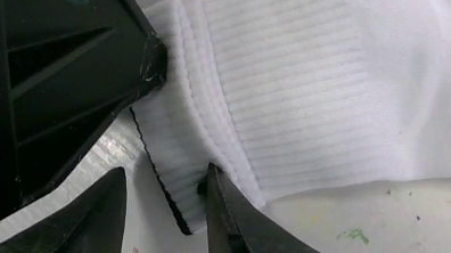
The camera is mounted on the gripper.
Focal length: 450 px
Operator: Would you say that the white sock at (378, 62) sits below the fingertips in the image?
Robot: No.
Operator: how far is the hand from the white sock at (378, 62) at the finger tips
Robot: Looks like 3 in.
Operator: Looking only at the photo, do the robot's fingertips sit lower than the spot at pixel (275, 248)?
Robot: No.
